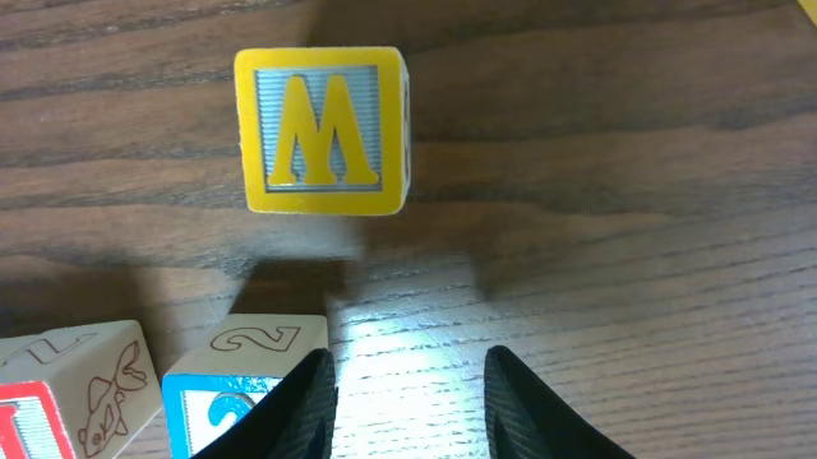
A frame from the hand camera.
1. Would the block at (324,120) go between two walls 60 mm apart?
Yes.
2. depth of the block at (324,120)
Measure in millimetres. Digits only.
75
